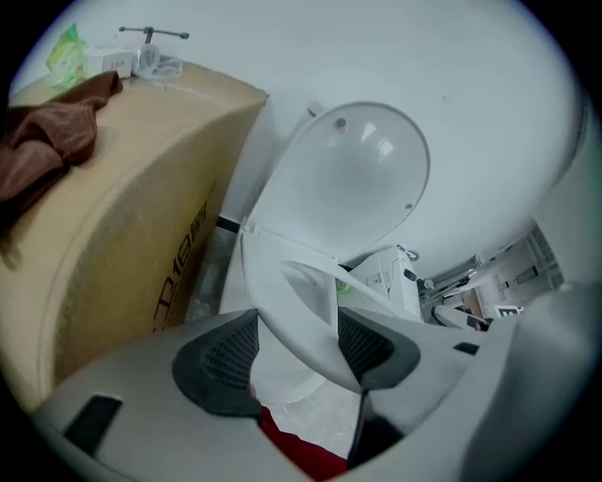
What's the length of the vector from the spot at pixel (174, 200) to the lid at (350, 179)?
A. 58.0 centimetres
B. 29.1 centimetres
B
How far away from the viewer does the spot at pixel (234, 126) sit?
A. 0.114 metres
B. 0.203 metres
B
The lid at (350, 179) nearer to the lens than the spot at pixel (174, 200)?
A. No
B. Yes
A
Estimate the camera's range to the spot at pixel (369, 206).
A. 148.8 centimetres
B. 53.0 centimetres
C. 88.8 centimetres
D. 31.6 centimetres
D
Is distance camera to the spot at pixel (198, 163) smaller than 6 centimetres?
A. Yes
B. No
B
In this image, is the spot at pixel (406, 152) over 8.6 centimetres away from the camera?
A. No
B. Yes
B
